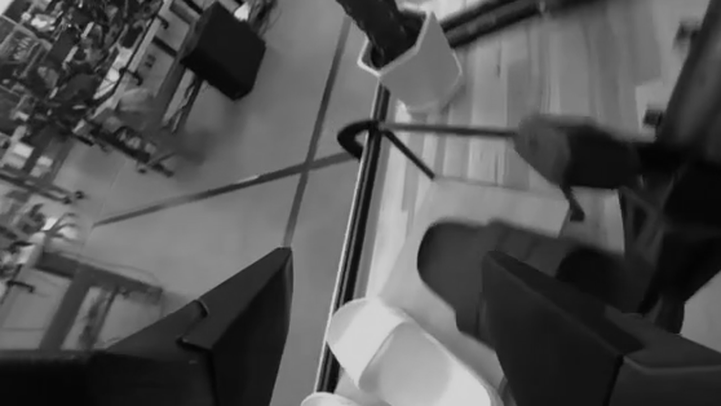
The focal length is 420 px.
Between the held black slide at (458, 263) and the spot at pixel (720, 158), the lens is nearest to the spot at pixel (720, 158).
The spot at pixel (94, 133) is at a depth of 3.5 metres.
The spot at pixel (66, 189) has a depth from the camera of 4.0 metres.
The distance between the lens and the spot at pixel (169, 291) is 2.9 metres.
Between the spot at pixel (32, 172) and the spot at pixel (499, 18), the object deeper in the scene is the spot at pixel (32, 172).
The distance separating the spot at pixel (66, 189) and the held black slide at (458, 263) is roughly 4.7 metres.
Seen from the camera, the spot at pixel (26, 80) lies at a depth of 3.4 metres.
